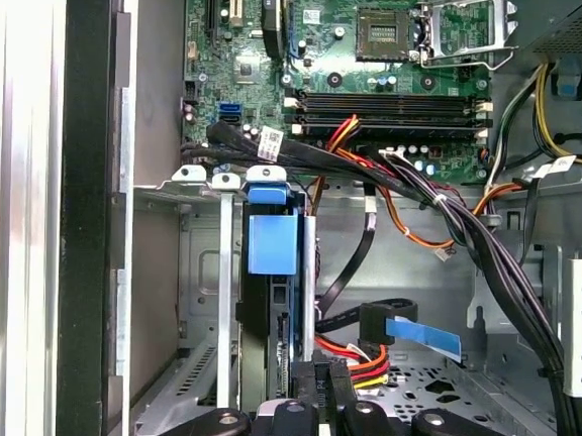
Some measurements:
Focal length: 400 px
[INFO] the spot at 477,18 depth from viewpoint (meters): 0.315
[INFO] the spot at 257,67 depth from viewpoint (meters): 0.319
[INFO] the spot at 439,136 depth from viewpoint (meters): 0.310
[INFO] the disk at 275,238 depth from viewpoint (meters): 0.177
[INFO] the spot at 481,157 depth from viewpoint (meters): 0.306
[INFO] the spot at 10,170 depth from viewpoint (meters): 0.337
